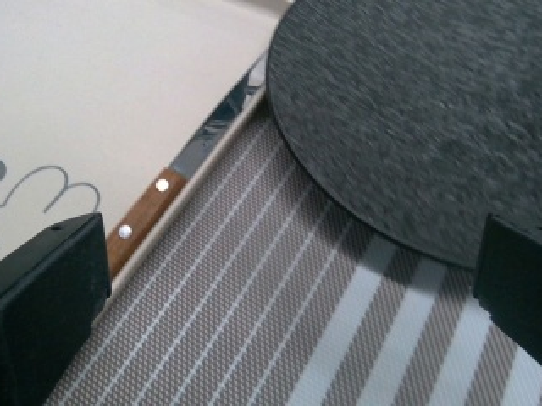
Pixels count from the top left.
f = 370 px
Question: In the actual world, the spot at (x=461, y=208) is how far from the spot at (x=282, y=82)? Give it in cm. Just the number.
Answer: 10.3

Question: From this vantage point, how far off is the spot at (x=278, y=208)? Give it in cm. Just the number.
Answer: 18.1

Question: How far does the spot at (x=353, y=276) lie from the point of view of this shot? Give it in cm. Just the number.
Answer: 16.6

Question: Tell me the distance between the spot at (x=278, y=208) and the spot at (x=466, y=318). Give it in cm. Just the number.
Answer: 9.4

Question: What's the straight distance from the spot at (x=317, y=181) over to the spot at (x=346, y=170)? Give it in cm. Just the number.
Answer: 1.7

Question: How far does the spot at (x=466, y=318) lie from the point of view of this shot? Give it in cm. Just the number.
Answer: 15.8

